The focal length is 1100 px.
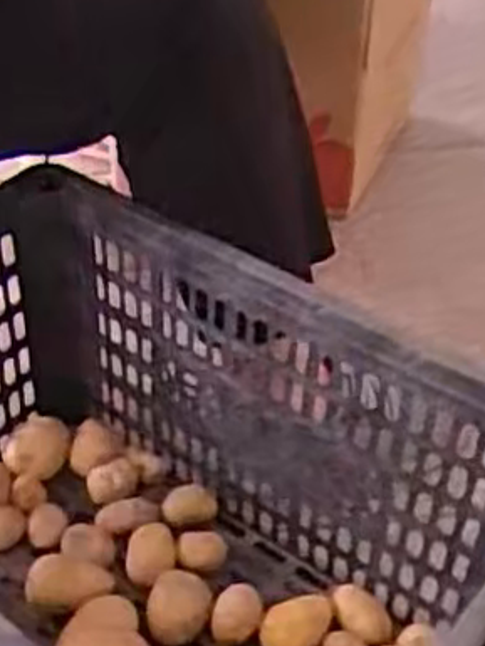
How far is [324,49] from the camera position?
1.150 m

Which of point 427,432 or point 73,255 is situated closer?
point 427,432

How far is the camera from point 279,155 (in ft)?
2.910

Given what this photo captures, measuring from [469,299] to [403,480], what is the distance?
1.776 ft

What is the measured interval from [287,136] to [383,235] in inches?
19.35

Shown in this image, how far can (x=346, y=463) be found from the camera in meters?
0.816

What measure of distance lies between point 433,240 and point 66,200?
0.605m

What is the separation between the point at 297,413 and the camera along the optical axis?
2.689 ft

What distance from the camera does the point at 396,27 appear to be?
4.093 ft

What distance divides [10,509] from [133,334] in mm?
182

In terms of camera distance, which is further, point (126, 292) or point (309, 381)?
point (126, 292)

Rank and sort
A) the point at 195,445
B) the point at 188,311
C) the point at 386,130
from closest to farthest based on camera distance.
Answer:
the point at 188,311 → the point at 195,445 → the point at 386,130

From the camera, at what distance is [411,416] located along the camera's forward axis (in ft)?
2.439

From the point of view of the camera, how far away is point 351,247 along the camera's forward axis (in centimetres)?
132.5

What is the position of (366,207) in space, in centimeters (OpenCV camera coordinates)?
(14.9, -14.0, 134.7)

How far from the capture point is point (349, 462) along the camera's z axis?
81.2 cm

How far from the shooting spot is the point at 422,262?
1.324 m

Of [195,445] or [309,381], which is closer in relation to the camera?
[309,381]

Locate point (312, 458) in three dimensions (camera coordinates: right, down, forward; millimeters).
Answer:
(53, 103, 836)

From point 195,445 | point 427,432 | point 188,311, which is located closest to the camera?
point 427,432

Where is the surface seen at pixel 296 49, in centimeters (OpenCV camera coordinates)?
(5.3, -27.6, 112.2)

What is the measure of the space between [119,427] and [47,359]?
9.0 centimetres

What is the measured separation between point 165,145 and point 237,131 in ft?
0.191
